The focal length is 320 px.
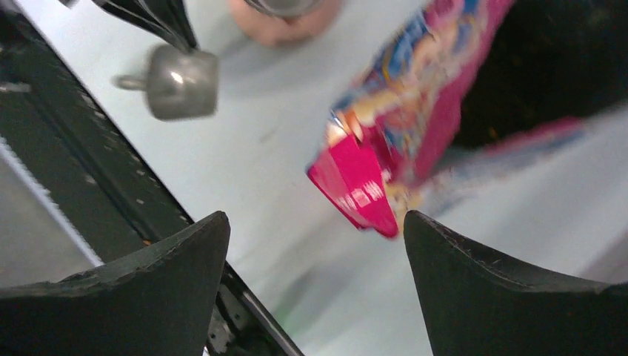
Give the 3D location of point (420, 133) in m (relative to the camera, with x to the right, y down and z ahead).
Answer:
(0.064, -0.028, 0.198)

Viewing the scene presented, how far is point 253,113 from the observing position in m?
0.442

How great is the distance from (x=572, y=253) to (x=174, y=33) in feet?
1.935

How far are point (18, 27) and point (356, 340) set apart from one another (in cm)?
62.3

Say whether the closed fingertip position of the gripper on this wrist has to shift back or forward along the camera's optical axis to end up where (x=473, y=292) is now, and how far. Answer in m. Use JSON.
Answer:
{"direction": "back", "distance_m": 0.067}

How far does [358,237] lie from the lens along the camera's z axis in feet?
1.468

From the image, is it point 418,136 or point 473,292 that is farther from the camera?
point 418,136

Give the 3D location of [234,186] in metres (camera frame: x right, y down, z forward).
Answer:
(-0.113, 0.011, 0.438)

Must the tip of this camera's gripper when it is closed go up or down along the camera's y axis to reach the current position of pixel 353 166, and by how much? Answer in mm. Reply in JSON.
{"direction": "up", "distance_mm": 30}

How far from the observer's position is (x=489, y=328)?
0.075 metres

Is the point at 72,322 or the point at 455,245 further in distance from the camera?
the point at 455,245

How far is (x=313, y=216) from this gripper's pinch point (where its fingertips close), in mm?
297

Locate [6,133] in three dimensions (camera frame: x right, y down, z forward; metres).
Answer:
(-0.409, -0.059, 0.416)

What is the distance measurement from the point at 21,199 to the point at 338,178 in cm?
42.0

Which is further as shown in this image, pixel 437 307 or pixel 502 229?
pixel 502 229

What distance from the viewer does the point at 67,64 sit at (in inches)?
16.85

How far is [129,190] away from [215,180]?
114 millimetres

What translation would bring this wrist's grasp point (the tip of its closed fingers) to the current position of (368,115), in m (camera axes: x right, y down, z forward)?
(0.039, -0.064, 0.086)

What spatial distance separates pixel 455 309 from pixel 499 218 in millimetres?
432

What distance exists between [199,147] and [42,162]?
0.673 feet

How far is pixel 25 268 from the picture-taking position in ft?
1.360

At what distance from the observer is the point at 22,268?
414mm

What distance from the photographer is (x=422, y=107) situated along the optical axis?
208 millimetres

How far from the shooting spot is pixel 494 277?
0.073 meters

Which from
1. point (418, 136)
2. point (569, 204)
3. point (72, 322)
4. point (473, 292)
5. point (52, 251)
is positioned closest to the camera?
point (72, 322)

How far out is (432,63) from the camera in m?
0.242

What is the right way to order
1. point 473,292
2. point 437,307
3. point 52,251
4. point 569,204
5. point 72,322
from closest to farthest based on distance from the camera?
1. point 72,322
2. point 473,292
3. point 437,307
4. point 52,251
5. point 569,204
